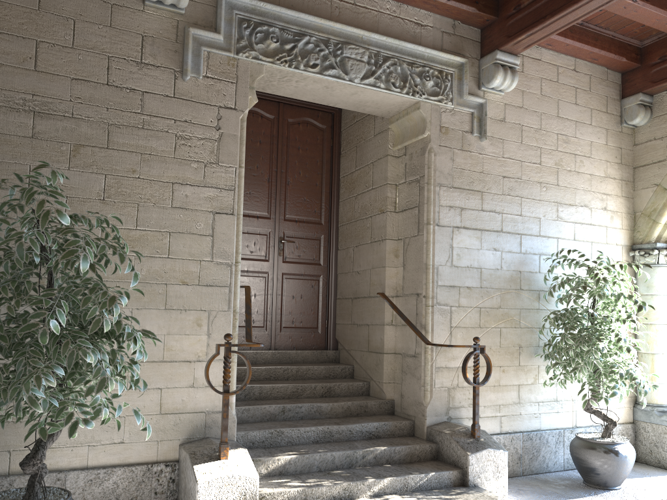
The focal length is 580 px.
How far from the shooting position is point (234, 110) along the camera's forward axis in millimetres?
3273

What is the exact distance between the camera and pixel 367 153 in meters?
4.47

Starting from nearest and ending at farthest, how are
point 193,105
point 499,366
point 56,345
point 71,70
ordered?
point 56,345
point 71,70
point 193,105
point 499,366

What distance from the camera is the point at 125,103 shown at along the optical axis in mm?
3012

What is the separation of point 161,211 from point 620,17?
3.59 metres

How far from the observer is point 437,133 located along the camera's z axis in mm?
3902

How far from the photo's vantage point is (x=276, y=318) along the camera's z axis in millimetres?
4583

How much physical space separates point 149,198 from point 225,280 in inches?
23.2

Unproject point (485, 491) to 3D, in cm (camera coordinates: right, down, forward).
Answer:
(87, 122, 329)

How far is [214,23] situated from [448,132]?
167 cm

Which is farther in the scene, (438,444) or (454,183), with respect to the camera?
(454,183)

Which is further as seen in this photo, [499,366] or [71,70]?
[499,366]

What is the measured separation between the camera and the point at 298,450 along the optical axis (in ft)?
10.9

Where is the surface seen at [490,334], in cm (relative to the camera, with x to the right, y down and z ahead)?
(110, 40, 402)

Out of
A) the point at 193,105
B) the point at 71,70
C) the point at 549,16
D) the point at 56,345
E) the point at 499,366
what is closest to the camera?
the point at 56,345

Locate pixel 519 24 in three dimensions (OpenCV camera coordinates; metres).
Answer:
(1.22, -1.66, 3.78)

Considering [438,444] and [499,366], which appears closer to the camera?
[438,444]

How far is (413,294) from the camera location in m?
3.94

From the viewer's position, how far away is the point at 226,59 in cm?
327

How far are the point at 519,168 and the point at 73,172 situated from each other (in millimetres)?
2984

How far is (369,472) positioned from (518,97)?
2.87 meters

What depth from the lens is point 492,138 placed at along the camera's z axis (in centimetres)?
411

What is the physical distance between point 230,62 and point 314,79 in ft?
1.76
